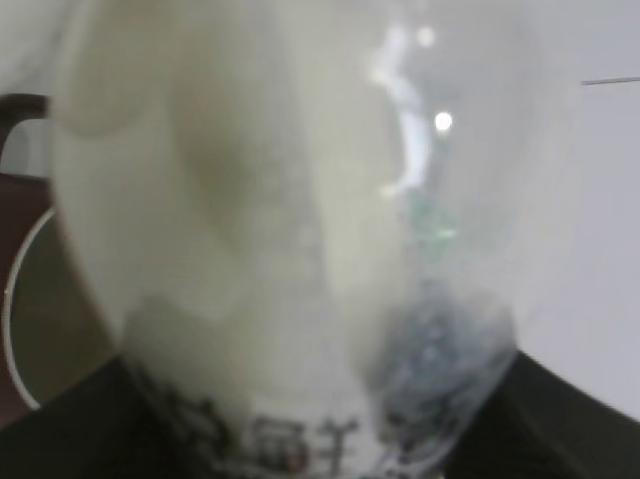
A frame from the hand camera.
Q: Which is further off, the surface at <32, 22> or the surface at <580, 412>?
A: the surface at <32, 22>
Q: Which is at less depth: the surface at <22, 201> or the surface at <621, 185>?
A: The surface at <22, 201> is in front.
Q: What's the as-the-crow-flies distance from the surface at <37, 183> to the surface at <32, 22>?
A: About 124 millimetres, straight-line.
Q: I'm wondering how far the surface at <580, 412> is from the surface at <621, 185>.
A: They're about 304 millimetres apart.
Q: I'd like the distance from the camera to the surface at <5, 335>.
A: 128 millimetres or so.
Q: Let me know whether the surface at <13, 254> is farther from the camera than 70 millimetres.
A: yes
